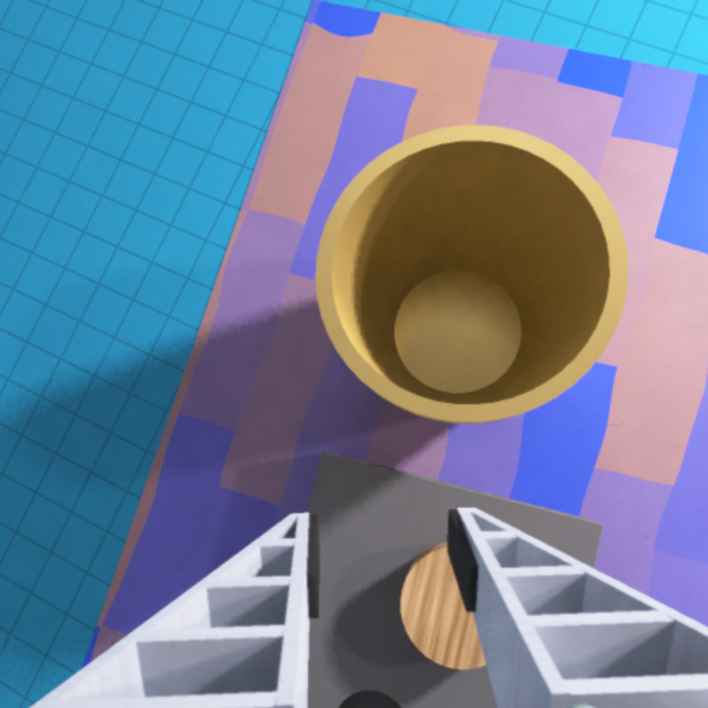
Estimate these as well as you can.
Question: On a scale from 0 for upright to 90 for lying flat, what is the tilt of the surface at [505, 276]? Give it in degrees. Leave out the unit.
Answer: 15

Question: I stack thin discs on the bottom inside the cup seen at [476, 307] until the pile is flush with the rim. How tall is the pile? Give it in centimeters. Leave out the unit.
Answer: 8.0

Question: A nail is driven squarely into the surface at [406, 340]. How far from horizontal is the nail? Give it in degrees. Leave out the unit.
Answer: 90

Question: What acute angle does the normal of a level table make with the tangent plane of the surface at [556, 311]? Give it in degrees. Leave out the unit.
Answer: 11

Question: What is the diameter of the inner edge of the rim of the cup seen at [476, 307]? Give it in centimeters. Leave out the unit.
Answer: 7.5

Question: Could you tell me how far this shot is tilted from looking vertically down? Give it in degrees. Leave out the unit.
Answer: 13

